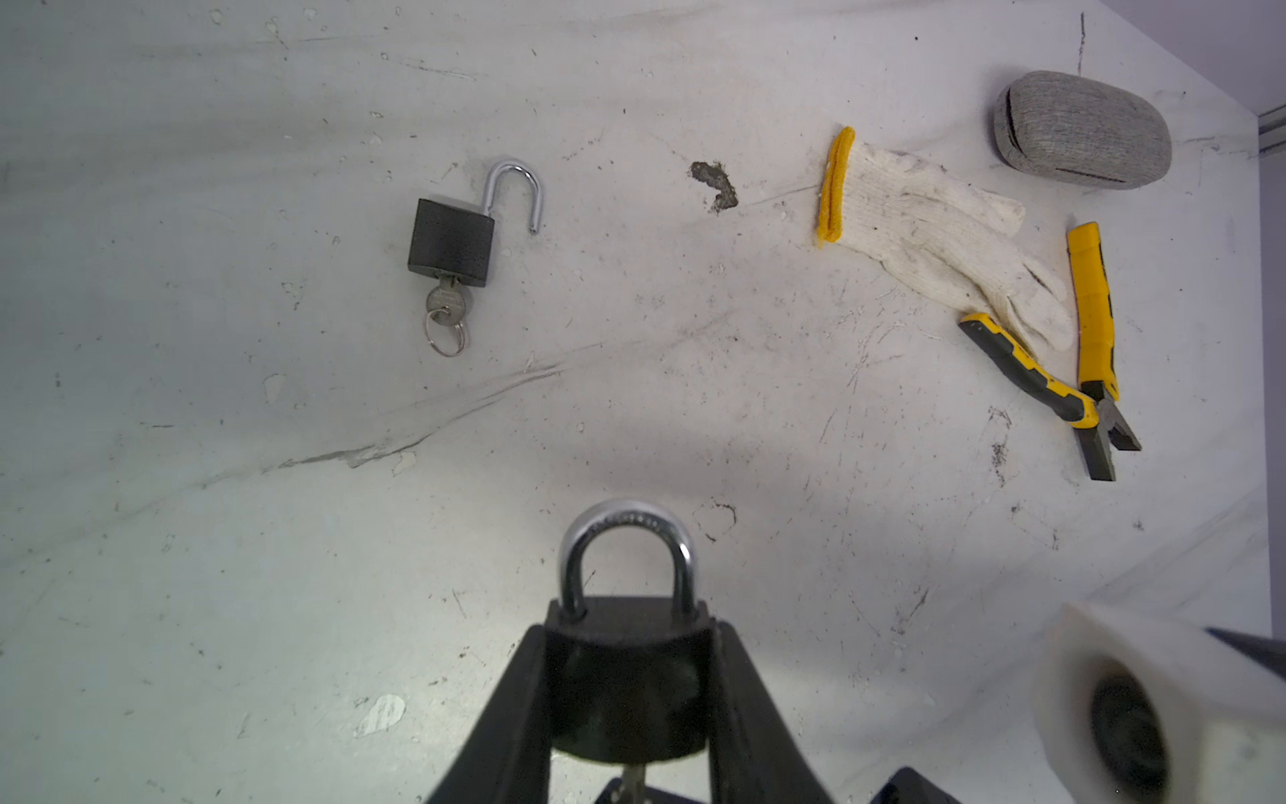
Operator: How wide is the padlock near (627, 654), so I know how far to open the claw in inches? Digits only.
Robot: 1.2
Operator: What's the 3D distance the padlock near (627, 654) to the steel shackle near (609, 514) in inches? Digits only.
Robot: 0.9
